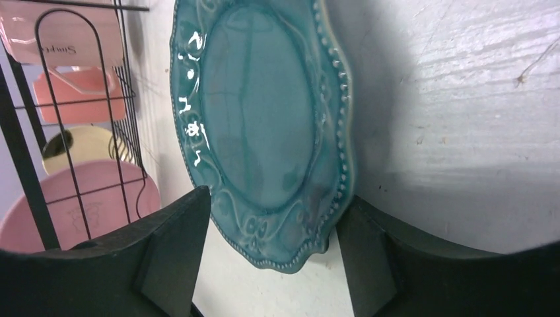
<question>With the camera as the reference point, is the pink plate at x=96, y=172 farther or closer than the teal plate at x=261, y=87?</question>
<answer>farther</answer>
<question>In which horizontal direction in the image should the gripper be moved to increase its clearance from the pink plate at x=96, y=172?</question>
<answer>right</answer>
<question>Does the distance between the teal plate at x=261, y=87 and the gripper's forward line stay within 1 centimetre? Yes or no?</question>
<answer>no</answer>
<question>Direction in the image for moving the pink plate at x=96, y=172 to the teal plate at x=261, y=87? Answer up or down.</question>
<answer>up</answer>
